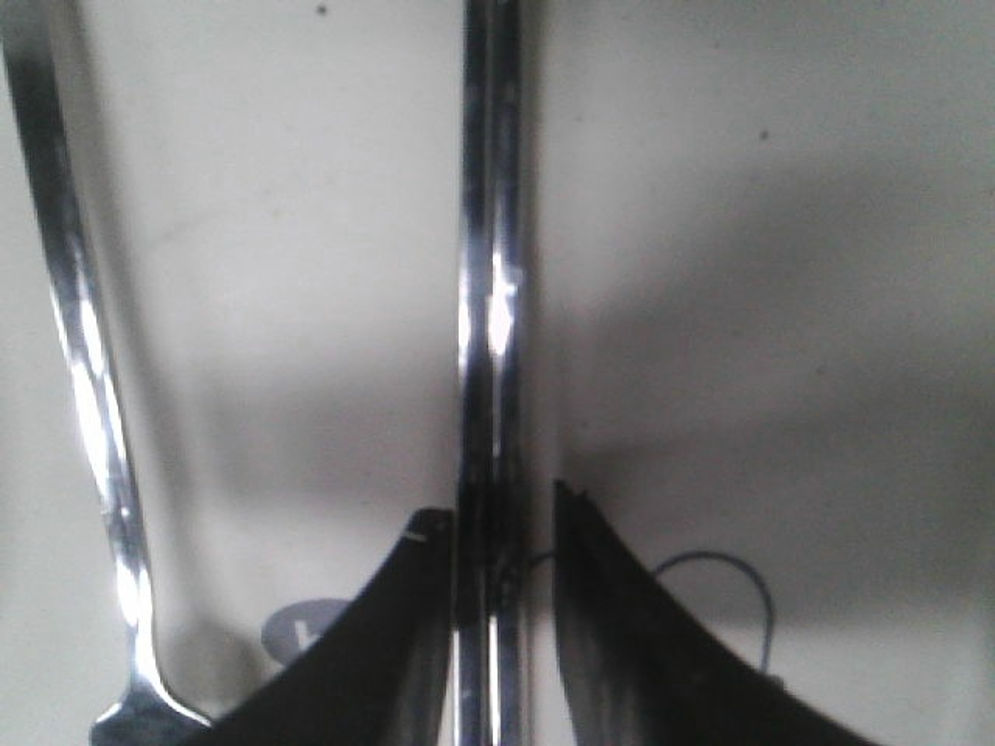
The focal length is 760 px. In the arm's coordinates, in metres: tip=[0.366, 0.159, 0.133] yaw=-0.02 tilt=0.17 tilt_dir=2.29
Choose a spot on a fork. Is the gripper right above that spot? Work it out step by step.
Fork: at (146, 715)
Spot straight below the gripper: (518, 537)
Offset right in the image ~ -0.060 m
Offset up in the image ~ -0.027 m
Image right, in the arm's axes = (cos(yaw), sin(yaw)) = (cos(-0.02), sin(-0.02)) = (1.000, -0.020)
Image up, in the arm's axes = (-sin(yaw), cos(yaw)) = (0.020, 1.000)
Move = offset right * image right + offset up * image up = -0.060 * (1.000, -0.020) + (-0.027) * (0.020, 1.000) = (-0.061, -0.026) m
Target = tip + move = (0.366, 0.159) + (-0.061, -0.026) = (0.305, 0.133) m
Distance to move = sqrt((-0.061)**2 + (-0.026)**2) = 0.066 m
Lined up (within 0.02 m)? 0.066 >= 0.02, so no
